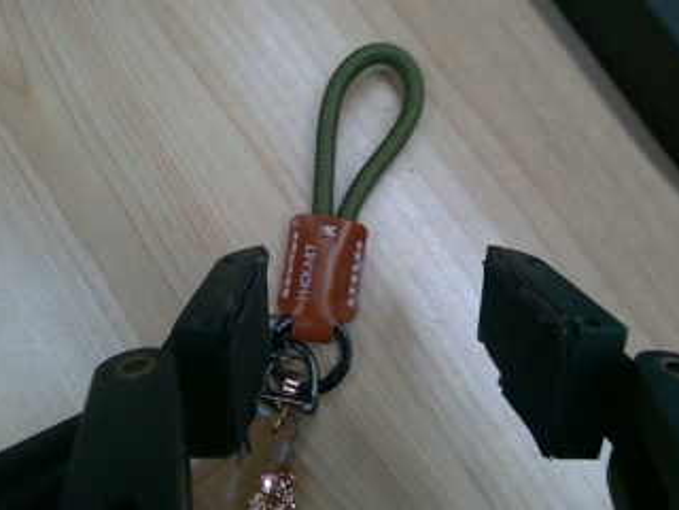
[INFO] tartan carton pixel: Not in frame.
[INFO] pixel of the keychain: (323, 273)
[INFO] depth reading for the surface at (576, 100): 0.167 metres.
